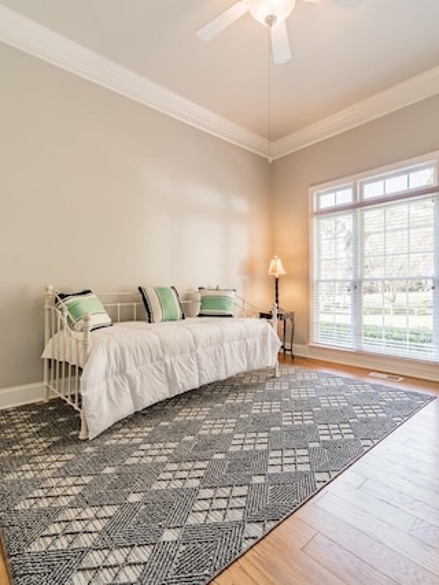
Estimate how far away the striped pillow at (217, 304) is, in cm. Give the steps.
Edges: (199, 302), (236, 302)
Actual span: about 38.6 cm
Apparent span = 236 - 199 = 37 px
Focal length: about 330 px
Depth = focal length * actual span / apparent span = 330 * 38.6 / 37 = 344.3 cm
